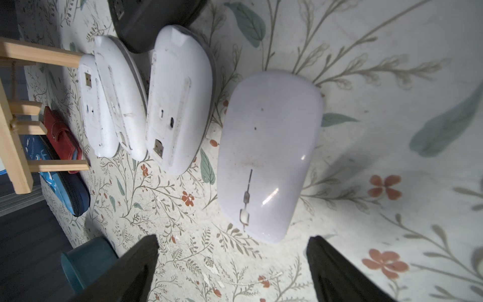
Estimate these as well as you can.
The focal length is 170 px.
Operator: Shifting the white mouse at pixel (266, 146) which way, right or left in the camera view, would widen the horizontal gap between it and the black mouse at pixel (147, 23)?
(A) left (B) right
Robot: B
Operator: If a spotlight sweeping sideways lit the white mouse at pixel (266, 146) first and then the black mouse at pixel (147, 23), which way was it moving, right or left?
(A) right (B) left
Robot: B
